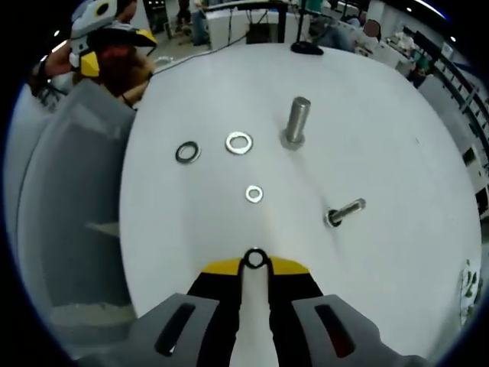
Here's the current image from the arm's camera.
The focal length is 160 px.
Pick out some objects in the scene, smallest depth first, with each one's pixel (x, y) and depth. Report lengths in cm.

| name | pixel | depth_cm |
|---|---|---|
| silver metal bolt | [334, 218] | 14.4 |
| silver metal bolt | [292, 138] | 18.2 |
| silver metal washer | [239, 151] | 19.3 |

